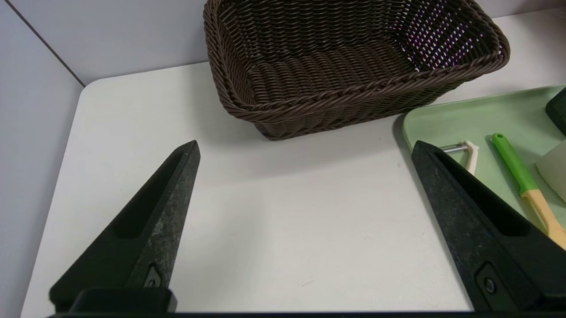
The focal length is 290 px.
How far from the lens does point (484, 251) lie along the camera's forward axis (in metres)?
0.076

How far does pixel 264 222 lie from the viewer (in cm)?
30.8

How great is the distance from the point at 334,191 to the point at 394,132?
4.48 inches

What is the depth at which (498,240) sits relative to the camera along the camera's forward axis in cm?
7.2

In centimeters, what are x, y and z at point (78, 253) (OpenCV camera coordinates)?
(-21.7, 10.3, 30.3)

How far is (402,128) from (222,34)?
0.248 meters

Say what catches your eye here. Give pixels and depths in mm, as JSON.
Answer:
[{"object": "brown basket", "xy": [345, 57], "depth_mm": 417}]

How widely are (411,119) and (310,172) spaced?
14.7 centimetres

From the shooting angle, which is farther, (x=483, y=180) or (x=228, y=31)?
(x=228, y=31)

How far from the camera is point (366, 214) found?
0.305 m

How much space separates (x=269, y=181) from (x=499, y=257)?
0.270 meters

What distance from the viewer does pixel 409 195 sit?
31.2cm

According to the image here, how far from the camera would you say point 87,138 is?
15.00 inches

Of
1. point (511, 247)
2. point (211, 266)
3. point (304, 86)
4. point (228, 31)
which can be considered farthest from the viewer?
point (304, 86)

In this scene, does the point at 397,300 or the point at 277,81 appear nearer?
the point at 397,300

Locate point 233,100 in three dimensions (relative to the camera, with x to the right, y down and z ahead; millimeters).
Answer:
(-44, -53, 269)

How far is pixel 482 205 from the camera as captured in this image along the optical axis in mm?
85

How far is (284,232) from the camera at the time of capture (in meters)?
0.301
